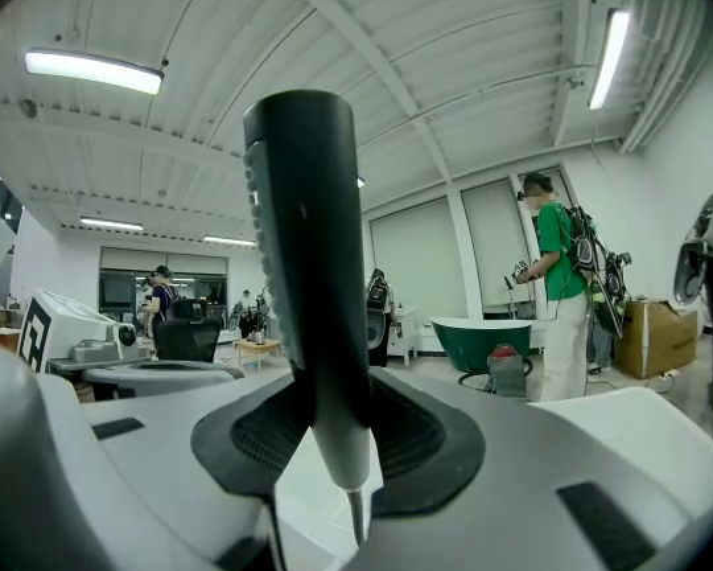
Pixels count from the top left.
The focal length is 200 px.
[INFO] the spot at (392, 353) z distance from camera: 2.99 m.
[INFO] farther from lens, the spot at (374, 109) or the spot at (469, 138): The spot at (469, 138).
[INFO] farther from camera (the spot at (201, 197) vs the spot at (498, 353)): The spot at (201, 197).
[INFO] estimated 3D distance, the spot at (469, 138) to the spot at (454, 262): 1.85 m.
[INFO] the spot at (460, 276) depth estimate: 3.05 m.
